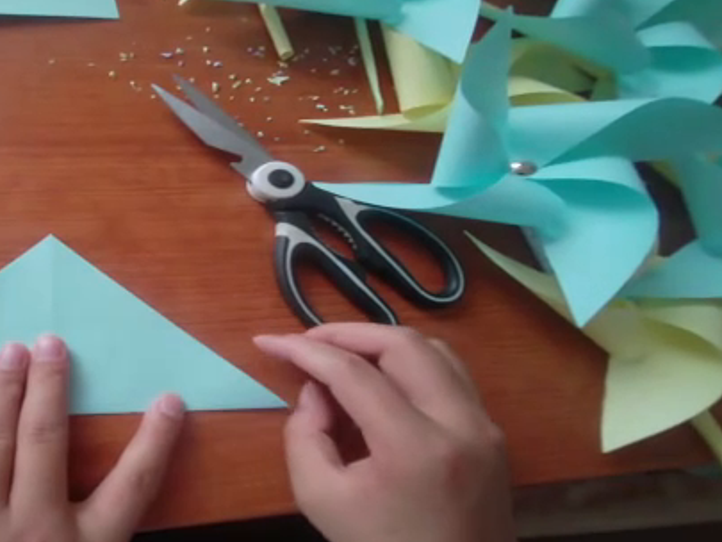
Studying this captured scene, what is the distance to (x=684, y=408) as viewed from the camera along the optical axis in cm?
33.2

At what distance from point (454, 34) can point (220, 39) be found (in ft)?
0.39

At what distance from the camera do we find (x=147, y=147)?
0.871 feet

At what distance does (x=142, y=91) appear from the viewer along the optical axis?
0.901 ft

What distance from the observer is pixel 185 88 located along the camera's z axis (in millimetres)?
280

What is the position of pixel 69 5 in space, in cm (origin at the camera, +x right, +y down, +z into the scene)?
(-14.4, -18.8, 26.8)

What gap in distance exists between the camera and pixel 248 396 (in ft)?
0.82

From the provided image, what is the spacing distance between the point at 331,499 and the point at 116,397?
9.4cm

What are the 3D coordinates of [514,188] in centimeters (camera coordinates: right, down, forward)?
(6.3, -5.0, 31.7)

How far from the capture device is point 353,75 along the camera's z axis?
34.7 centimetres

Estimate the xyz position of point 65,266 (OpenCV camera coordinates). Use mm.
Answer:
(-123, -3, 223)

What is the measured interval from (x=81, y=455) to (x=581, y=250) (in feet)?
0.83

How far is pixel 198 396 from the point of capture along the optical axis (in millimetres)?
238

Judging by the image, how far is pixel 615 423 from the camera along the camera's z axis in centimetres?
33.1

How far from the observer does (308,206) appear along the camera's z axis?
29.1cm

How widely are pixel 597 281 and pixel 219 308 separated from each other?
0.539 feet

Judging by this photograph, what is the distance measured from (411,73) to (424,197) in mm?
96
